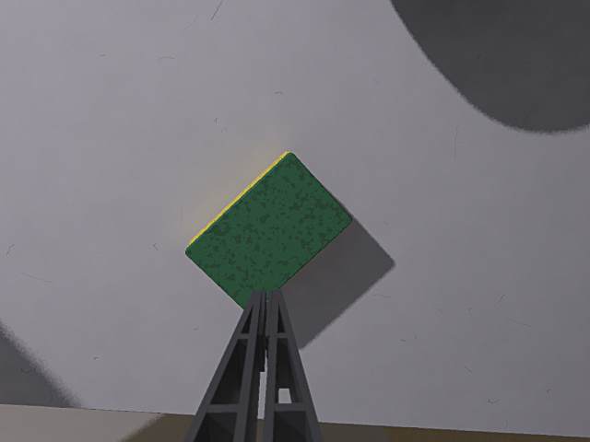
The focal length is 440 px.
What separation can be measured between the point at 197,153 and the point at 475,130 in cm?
19.6

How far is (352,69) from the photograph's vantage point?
29.6 cm

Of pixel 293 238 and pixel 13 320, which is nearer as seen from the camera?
pixel 293 238

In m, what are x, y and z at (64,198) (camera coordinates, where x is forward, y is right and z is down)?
(0.293, -0.155, -0.015)

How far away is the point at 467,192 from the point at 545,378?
0.571 ft

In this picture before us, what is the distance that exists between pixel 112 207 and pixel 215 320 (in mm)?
108

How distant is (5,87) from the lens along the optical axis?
27.7 cm

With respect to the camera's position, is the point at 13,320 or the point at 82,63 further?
the point at 13,320

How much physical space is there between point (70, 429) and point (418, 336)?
745 millimetres

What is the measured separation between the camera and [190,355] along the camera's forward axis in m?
0.324

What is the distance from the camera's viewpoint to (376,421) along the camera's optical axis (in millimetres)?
351

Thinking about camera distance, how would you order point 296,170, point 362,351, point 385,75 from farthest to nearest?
1. point 362,351
2. point 385,75
3. point 296,170

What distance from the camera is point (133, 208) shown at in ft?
0.982

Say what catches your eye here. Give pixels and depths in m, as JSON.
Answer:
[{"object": "sponge", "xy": [268, 231], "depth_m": 0.281}]

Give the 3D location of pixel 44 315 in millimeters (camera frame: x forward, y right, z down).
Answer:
(308, -176, 66)

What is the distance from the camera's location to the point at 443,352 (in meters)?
0.345

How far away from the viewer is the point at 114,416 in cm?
85.2

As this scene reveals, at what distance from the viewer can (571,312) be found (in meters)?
0.350
